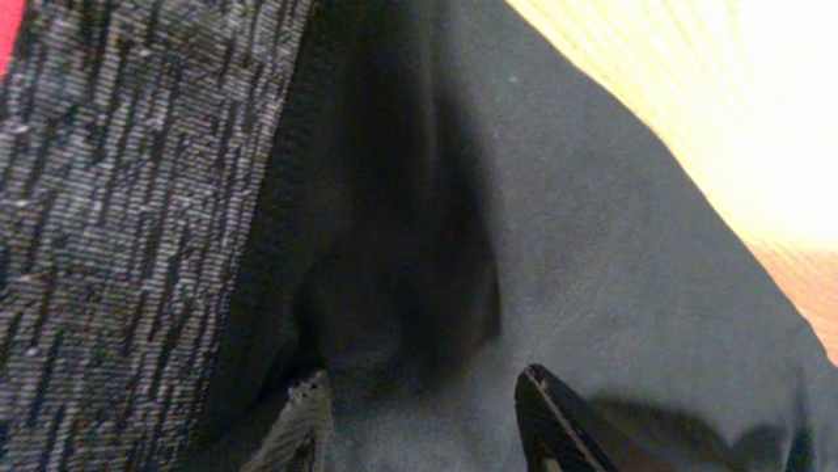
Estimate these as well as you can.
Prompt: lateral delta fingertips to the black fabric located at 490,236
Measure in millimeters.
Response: Measured left/right from the fingertips, the black fabric located at 490,236 sits 21 millimeters to the right.

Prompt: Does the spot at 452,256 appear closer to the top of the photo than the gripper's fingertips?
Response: Yes.

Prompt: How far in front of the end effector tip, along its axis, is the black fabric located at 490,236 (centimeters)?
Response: The forward distance from the fingertips along the tool axis to the black fabric located at 490,236 is 4.4 centimeters.

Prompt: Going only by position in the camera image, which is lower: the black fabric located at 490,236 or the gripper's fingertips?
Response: In the camera image, the gripper's fingertips appear lower than the black fabric located at 490,236.

